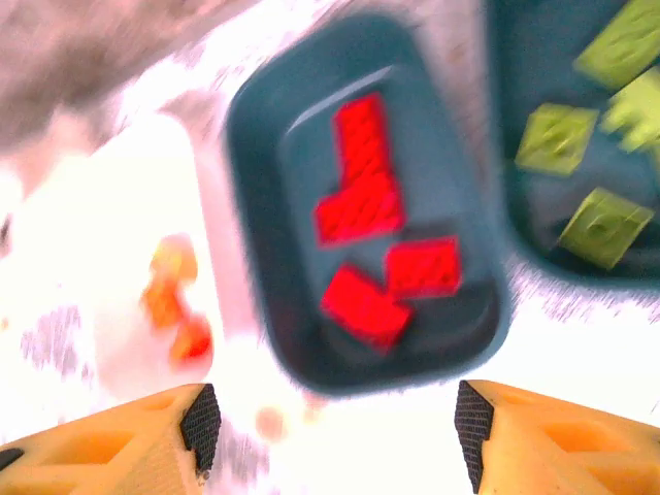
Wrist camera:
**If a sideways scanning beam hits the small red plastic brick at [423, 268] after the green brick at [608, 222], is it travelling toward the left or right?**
Left.

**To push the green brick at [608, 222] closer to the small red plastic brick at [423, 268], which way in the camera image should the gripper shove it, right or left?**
Left.

